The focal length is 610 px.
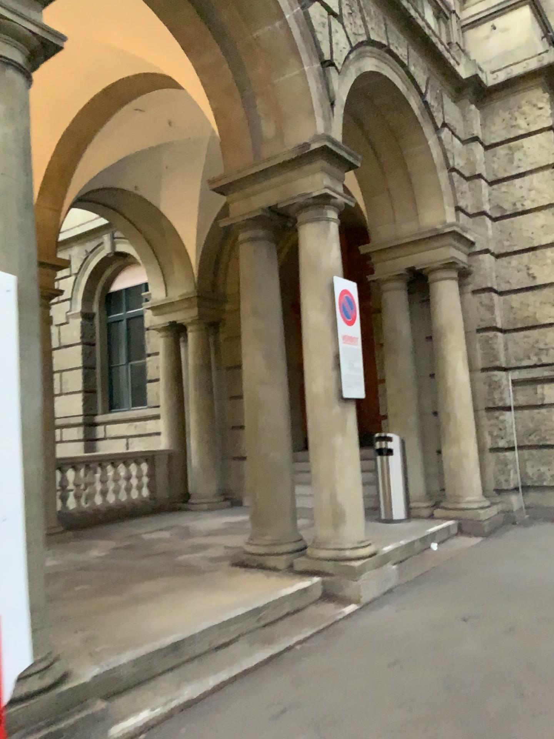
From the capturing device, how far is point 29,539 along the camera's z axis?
267cm

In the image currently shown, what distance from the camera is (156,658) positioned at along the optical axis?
10.9 feet

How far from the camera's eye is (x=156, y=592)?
14.4ft

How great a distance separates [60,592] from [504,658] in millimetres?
2964

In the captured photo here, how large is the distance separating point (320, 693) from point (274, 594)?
1121 mm

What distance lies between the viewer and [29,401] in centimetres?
274

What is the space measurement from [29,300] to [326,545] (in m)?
3.13

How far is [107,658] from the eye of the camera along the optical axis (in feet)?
10.3

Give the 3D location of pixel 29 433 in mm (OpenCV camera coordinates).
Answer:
(-1095, 317, 2723)

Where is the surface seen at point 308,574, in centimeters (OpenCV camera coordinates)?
(26, 168, 484)

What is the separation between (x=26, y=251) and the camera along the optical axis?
280cm

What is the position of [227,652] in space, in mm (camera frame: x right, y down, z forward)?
(-284, 1729, 3652)

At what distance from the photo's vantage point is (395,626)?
4055mm

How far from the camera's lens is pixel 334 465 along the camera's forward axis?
4.94 m

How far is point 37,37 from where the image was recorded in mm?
2945

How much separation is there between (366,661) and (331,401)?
200 centimetres
